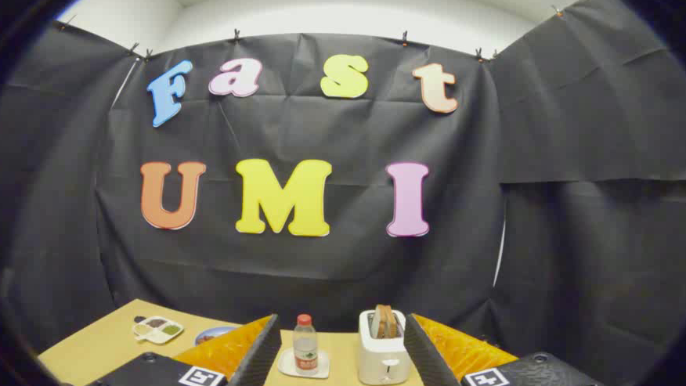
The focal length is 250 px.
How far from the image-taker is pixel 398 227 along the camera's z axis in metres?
0.924

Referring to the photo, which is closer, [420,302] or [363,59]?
[420,302]

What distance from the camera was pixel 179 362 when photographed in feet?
0.191

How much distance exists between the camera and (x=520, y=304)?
2.277ft

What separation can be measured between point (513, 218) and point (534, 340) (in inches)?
22.76

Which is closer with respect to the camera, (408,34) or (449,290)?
(449,290)

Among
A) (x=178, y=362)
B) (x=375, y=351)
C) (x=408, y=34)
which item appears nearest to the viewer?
(x=178, y=362)

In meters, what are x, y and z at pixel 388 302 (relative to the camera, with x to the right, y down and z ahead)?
(0.176, 0.491, 0.893)

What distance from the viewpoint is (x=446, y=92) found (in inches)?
38.12

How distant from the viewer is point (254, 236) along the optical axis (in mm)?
891

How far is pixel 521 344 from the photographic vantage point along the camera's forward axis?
23.68 inches

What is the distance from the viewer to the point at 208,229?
877 mm

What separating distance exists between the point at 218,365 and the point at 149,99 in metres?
1.403

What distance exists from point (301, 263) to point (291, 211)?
0.731ft

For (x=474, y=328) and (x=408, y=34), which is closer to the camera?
(x=474, y=328)

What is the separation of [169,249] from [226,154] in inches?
20.30

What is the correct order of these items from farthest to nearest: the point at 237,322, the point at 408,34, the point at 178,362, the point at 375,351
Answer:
the point at 408,34 → the point at 237,322 → the point at 375,351 → the point at 178,362

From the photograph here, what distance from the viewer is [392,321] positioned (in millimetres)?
523

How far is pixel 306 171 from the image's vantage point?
933 mm

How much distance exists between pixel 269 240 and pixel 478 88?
3.861ft

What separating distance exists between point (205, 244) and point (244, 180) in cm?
33.2

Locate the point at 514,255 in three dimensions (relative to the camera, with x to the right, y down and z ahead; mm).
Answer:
(687, 275, 806)

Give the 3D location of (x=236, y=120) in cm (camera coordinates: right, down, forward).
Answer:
(-42.8, -34.0, 92.1)
